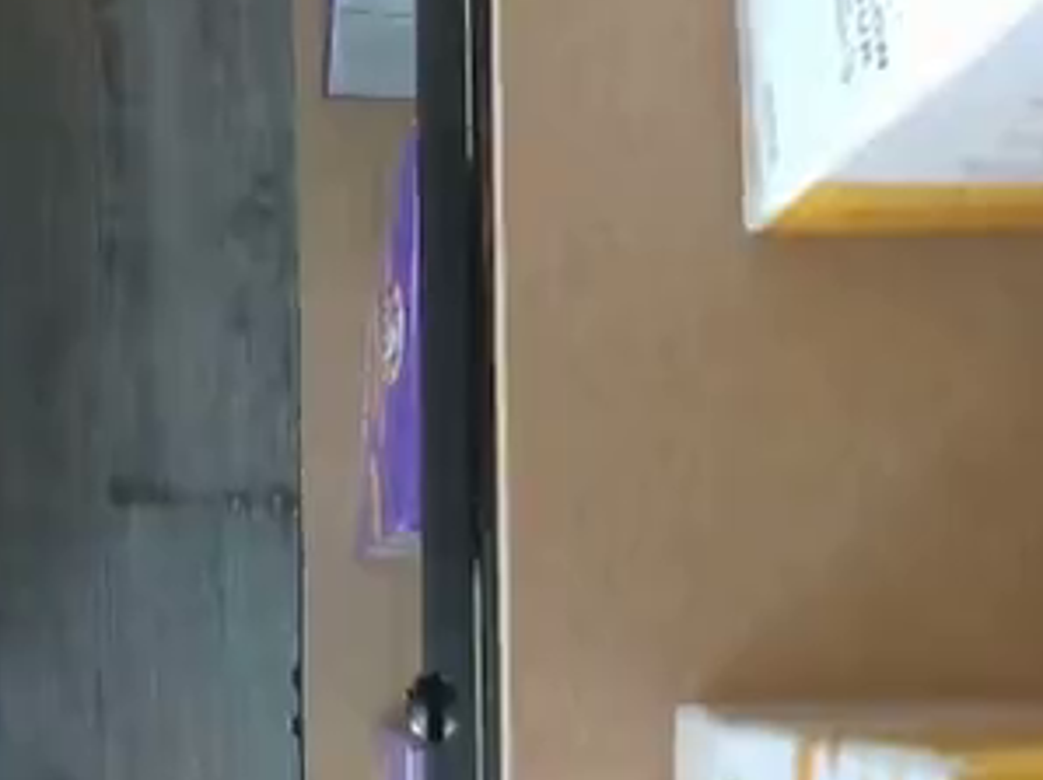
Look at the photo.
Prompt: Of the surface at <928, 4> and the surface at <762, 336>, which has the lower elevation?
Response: surface at <762, 336>

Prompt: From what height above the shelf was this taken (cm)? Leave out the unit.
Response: 24.0

